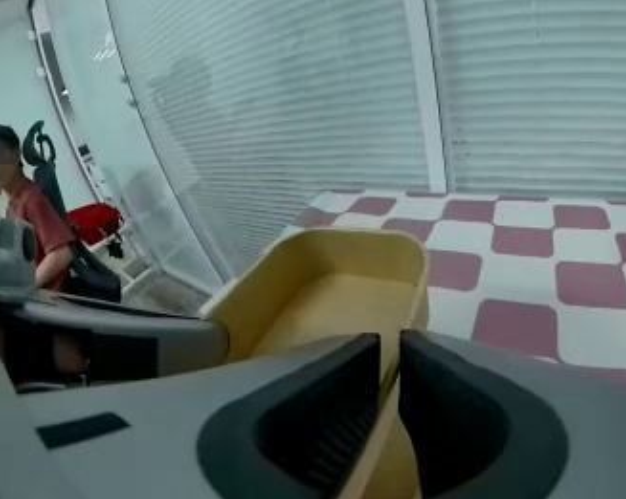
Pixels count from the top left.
I'd like to know which is nearer the camera: the spot at 393,29 or the spot at 546,339.
A) the spot at 546,339 B) the spot at 393,29
-> A
What's the camera's distance to the spot at 596,132?
A) 5 inches B) 2 inches C) 23 inches D) 11 inches
-> D
Compare the depth of the spot at 161,264 and the spot at 278,58. Which is farther?
A) the spot at 278,58 B) the spot at 161,264
-> B
